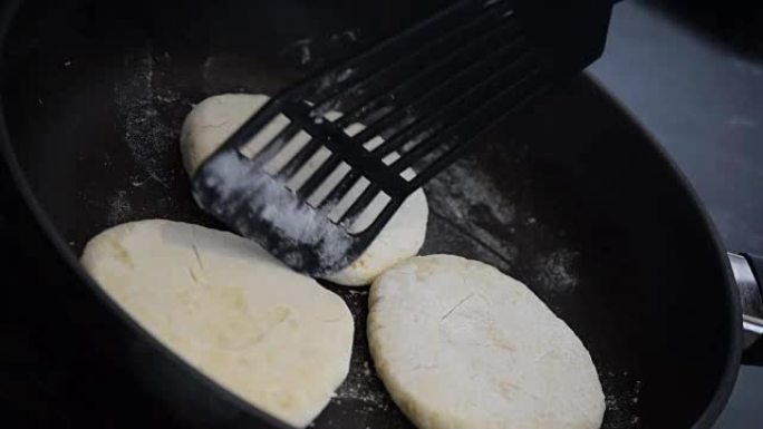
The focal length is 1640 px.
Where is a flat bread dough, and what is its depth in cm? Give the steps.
Position in the image: (245, 105)
Endpoints: (192, 111), (415, 254)
Size in pixels = sqrt((415 - 192)^2 + (254 - 111)^2) = 265 px
Physical size: about 10.0 cm
Distance = focal length * physical size / size in pixels = 1640 * 10.0 / 265 = 61.9 cm
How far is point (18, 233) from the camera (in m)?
0.495
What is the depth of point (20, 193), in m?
0.490
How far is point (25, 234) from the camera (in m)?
0.492
